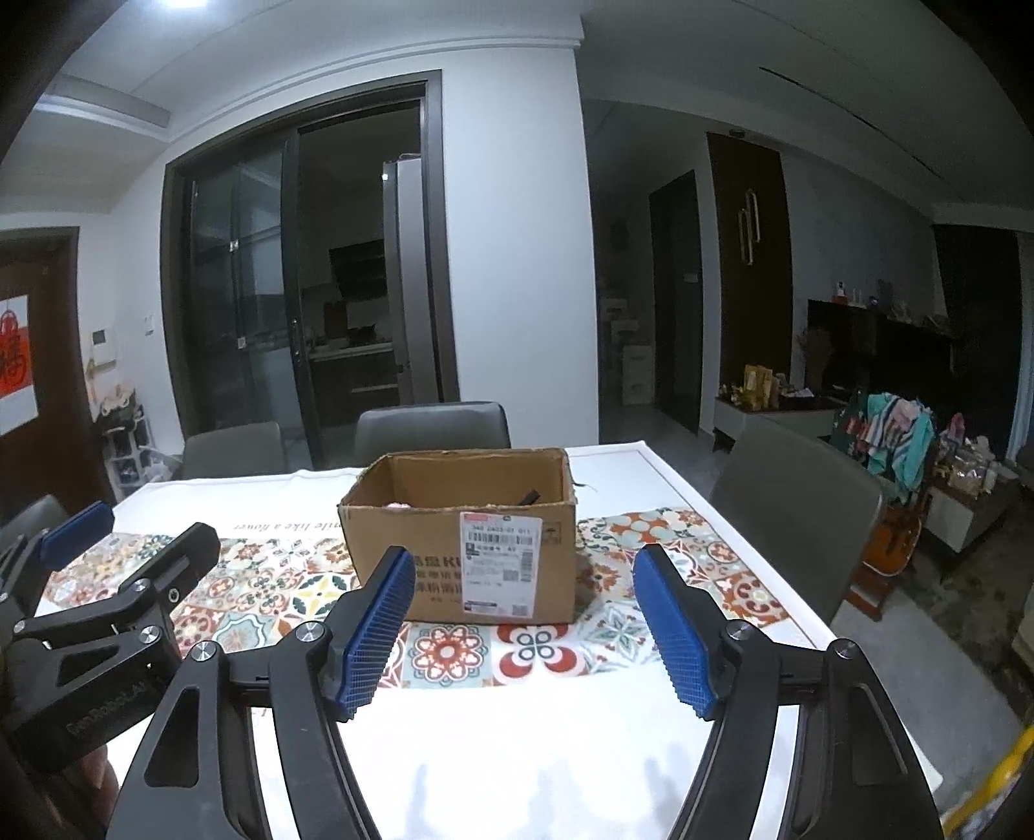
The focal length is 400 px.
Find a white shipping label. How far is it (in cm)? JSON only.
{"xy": [501, 546], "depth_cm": 35.9}
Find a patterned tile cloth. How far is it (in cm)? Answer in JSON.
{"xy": [263, 587], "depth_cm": 45.0}
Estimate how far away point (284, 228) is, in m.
1.38
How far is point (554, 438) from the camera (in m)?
1.73
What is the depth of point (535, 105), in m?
1.21
